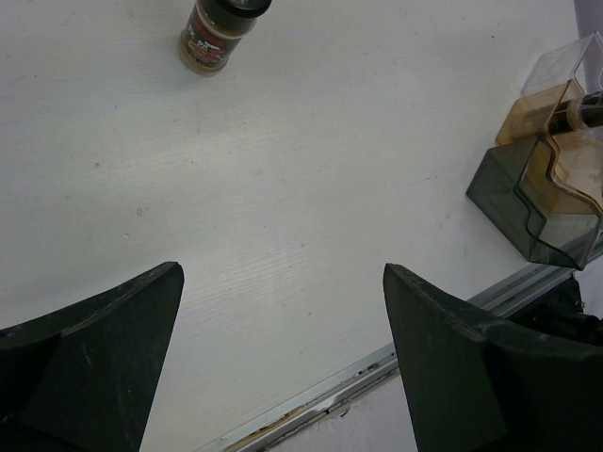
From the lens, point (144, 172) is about 28.6 cm away.
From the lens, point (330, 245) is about 36.0 cm away.
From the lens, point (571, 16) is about 52.4 cm away.
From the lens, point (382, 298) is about 38.8 cm away.
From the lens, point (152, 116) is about 28.7 cm away.
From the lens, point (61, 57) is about 26.0 cm away.
